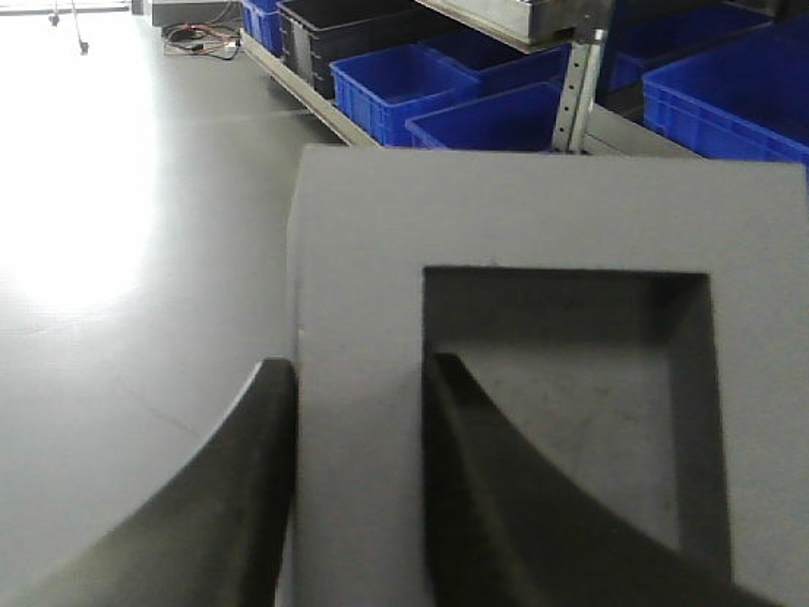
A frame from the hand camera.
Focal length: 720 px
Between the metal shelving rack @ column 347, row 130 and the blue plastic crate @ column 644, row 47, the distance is 0.98 meters.
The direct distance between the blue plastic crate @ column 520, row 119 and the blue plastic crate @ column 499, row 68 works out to 0.20 meters.
